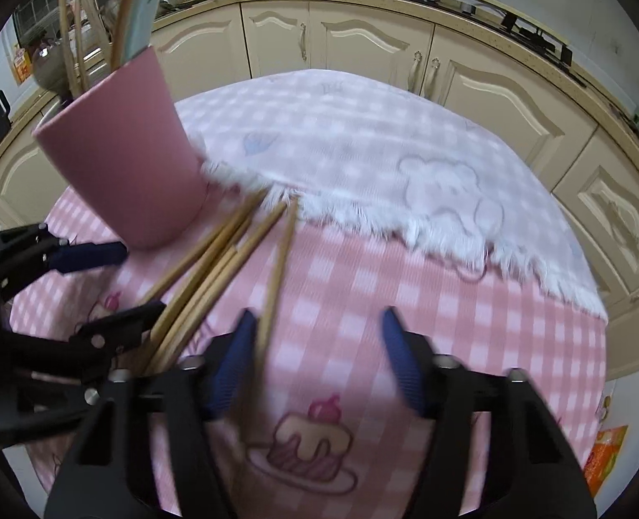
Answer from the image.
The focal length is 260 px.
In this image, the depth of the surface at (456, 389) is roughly 0.064 m.
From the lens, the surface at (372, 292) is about 0.131 m away.
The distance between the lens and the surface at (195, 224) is 0.151 m.
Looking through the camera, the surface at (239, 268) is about 0.138 m away.
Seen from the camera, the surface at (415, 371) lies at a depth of 0.078 m.
